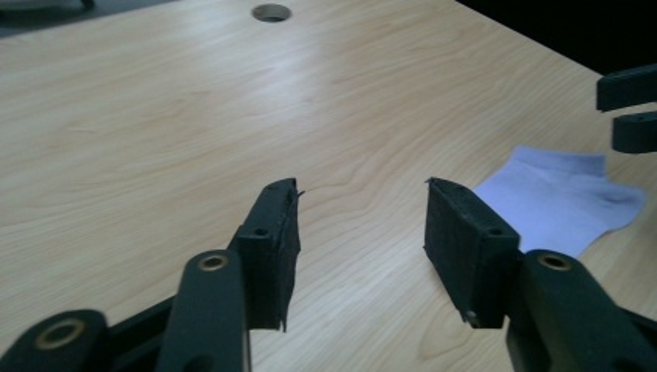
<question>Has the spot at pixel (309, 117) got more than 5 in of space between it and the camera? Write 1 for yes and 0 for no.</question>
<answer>1</answer>
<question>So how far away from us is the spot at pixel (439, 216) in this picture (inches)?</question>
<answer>3.7 in</answer>
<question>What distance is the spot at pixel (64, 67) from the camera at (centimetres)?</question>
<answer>31.8 cm</answer>
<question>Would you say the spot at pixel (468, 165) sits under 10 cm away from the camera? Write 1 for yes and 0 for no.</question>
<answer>0</answer>
